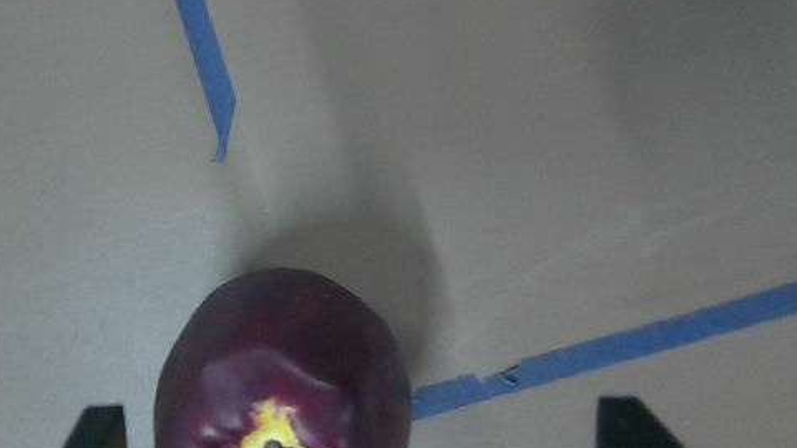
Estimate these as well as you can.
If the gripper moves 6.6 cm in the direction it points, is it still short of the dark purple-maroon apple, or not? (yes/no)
no

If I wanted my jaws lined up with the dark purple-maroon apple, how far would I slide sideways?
1.6 cm to the left

